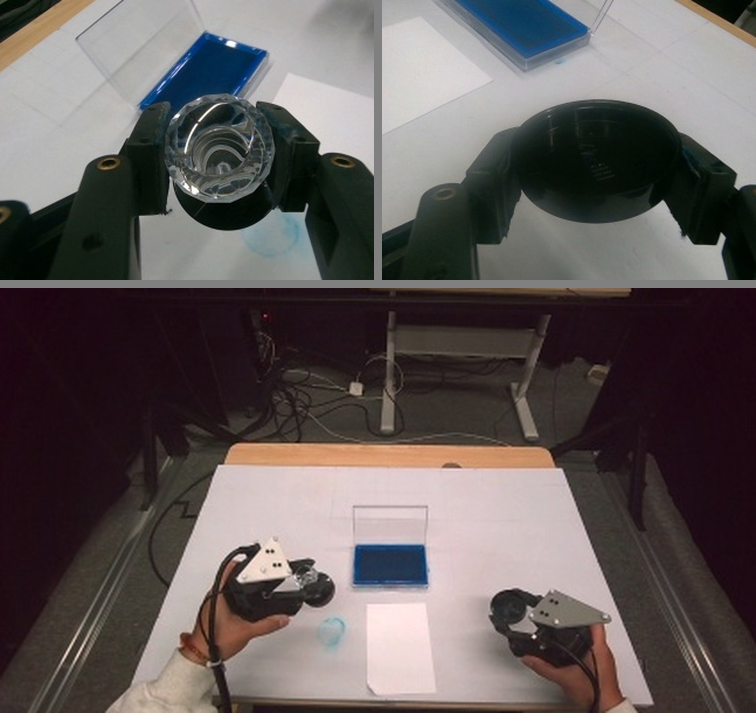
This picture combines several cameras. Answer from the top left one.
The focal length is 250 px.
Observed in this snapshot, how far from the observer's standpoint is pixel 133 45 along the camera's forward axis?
26.1cm

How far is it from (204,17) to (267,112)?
0.30 meters

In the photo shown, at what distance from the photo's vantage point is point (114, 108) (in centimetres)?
29.0

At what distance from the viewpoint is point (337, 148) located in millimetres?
223

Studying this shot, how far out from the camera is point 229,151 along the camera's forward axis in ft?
0.32

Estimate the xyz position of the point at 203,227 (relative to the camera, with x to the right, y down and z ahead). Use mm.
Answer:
(14, 72, 207)

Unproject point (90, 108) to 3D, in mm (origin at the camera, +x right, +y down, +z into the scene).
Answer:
(-110, -37, 295)

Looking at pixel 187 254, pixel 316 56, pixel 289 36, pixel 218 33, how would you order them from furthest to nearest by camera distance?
1. pixel 218 33
2. pixel 289 36
3. pixel 316 56
4. pixel 187 254

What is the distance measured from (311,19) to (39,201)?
0.38 meters

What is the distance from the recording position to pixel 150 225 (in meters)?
0.21

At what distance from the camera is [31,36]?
42.2 centimetres

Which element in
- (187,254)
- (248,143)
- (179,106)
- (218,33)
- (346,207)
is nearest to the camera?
(346,207)

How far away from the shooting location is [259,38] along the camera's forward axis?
0.32 m

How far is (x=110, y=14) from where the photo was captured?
0.23 m

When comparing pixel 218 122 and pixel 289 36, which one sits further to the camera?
pixel 289 36

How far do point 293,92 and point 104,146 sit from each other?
0.21 m

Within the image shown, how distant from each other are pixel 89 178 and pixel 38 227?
0.02 meters

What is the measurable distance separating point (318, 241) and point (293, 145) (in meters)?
0.03

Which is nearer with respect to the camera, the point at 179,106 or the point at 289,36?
the point at 179,106

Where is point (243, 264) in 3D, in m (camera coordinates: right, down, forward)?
(0.043, 0.094, 0.188)

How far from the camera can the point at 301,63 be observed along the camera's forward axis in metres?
0.28

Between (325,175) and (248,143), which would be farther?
(248,143)

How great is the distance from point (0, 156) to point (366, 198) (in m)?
0.33
